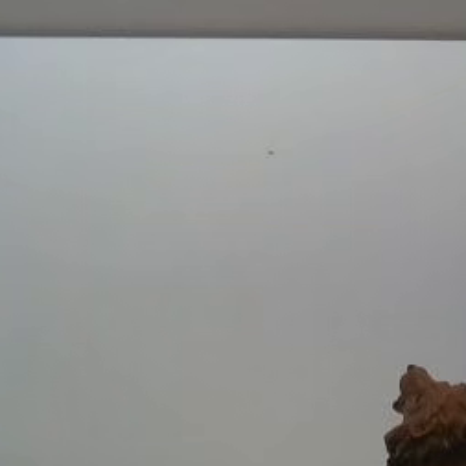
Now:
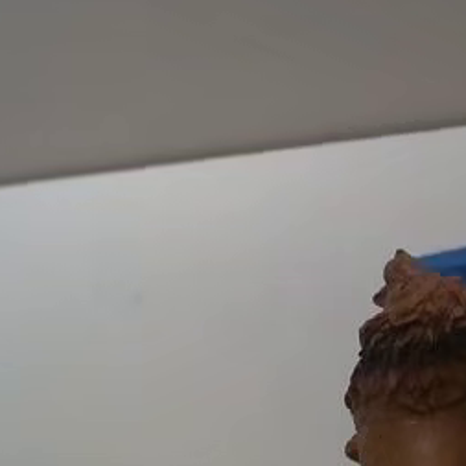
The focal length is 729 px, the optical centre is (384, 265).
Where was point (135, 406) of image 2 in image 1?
[273, 249]
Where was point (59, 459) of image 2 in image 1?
[199, 286]
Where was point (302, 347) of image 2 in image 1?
[439, 221]
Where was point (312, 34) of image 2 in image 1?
out of view
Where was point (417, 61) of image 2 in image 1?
out of view
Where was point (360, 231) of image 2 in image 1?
out of view
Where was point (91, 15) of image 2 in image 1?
out of view
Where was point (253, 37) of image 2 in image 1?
out of view
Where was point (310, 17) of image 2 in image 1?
out of view
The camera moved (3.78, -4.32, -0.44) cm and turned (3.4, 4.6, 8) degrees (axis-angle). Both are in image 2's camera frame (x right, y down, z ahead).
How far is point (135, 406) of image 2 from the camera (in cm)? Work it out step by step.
Same point in image 1: (273, 249)
Lens distortion: small
Corrected for the turn = (273, 249) rotated by (-3.4, -4.6, -8) degrees = (214, 312)
Parallax in y = 312 - 406 = -94 px
Pixels from centre = 312 - 265 = 47 px
Depth = (focal length · move down - pixels from centre · move ahead) / parallax = (729 · (-4.32) - 47 · (-0.44)) / (-94) = (-3149.28 - (-20.68)) / (-94) = -3128.6 / (-94) = 33.3 cm
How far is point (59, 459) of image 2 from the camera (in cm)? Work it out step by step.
Same point in image 1: (199, 286)
Lens distortion: small
Corrected for the turn = (199, 286) rotated by (-3.4, -4.6, -8) degrees = (142, 361)
Parallax in y = 361 - 459 = -98 px
Pixels from centre = 361 - 265 = 96 px
Depth = (focal length · move down - pixels from centre · move ahead) / parallax = (729 · (-4.32) - 96 · (-0.44)) / (-98) = (-3149.28 - (-42.24)) / (-98) = -3107.04 / (-98) = 31.7 cm
